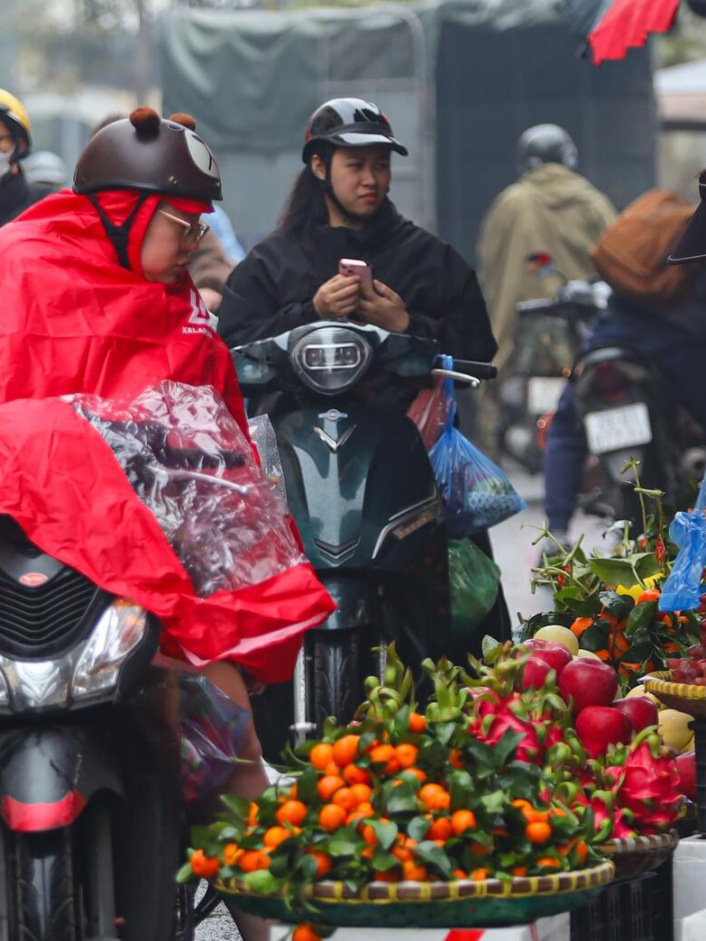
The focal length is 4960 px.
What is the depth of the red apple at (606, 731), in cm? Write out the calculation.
Edges: (581, 743), (628, 718)
Real span ≈ 12.0 cm
Apparent span = √((628 − 581)² + (743 − 718)²) = 53 px
Depth = focal length × real span / apparent span = 4960 × 12.0 / 53 = 1123.0 cm
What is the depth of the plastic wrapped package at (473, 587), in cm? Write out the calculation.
Edges: (459, 538), (462, 637)
Real span ≈ 32.4 cm
Apparent span = √((462 − 459)² + (637 − 538)²) = 99 px
Depth = focal length × real span / apparent span = 4960 × 32.4 / 99 = 1623.3 cm
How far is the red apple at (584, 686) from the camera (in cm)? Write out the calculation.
Edges: (557, 683), (618, 683)
Real span ≈ 14.3 cm
Apparent span = 618 − 557 = 61 px
Depth = focal length × real span / apparent span = 4960 × 14.3 / 61 = 1162.8 cm
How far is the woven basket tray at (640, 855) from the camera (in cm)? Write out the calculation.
Edges: (603, 849), (677, 838)
Real span ≈ 15.6 cm
Apparent span = √((677 − 603)² + (849 − 838)²) = 75 px
Depth = focal length × real span / apparent span = 4960 × 15.6 / 75 = 1031.7 cm
